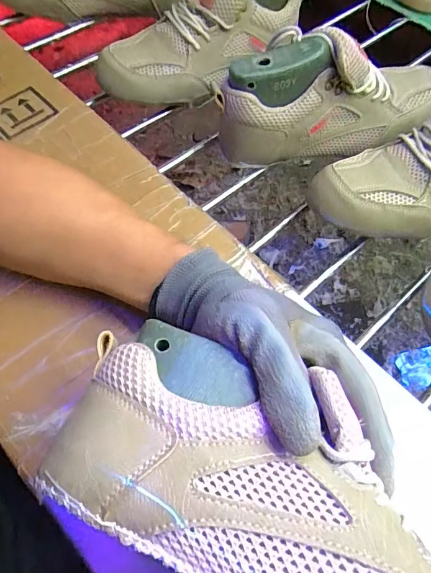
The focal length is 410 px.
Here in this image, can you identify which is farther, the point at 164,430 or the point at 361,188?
the point at 361,188

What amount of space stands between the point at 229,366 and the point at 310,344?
5.1 centimetres

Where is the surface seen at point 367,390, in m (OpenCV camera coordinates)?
(0.085, 0.059, 0.226)

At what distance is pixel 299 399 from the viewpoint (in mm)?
190

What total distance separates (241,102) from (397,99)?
180 mm

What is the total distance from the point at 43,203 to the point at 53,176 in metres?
0.02

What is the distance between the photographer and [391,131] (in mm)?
441

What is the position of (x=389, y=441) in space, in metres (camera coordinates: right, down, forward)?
(0.093, 0.083, 0.215)

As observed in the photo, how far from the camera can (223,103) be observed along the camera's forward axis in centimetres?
41.1

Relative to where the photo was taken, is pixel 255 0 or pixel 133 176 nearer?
pixel 133 176

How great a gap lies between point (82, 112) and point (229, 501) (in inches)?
16.27

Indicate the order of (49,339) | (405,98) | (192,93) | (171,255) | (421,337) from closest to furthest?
(171,255)
(49,339)
(405,98)
(192,93)
(421,337)

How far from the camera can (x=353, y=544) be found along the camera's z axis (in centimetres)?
17.4

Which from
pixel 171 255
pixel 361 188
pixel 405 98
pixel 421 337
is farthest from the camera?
pixel 421 337

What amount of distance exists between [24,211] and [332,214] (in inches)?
10.24

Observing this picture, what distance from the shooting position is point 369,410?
0.729ft

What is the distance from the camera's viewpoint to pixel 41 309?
33.1 centimetres

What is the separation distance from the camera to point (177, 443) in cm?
19.3

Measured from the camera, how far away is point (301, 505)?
184 millimetres

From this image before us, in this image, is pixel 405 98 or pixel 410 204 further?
pixel 405 98

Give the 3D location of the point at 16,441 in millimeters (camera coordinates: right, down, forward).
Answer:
(-138, 108, 289)

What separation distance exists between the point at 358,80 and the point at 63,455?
40.3cm

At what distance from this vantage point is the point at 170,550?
0.593 feet
